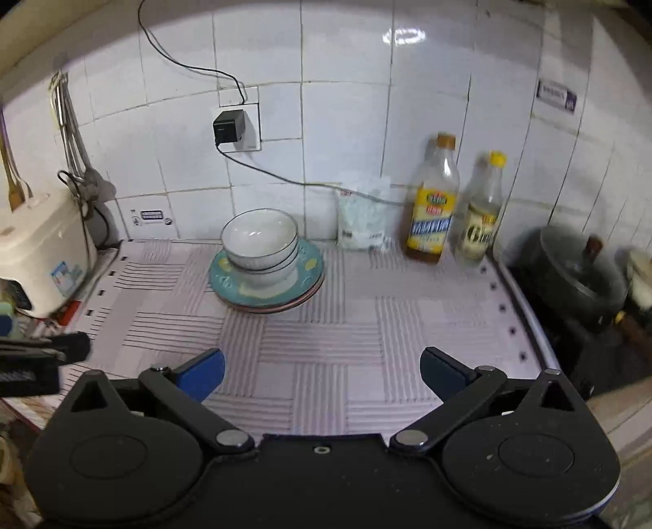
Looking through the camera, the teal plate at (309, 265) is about 537 millimetres away.
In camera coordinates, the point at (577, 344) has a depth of 494 millimetres.
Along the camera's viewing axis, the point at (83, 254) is 520 millimetres out.
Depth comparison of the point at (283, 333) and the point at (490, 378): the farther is the point at (283, 333).
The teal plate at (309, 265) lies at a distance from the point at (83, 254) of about 506 millimetres.
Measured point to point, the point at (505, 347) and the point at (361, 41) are 564 millimetres apart.
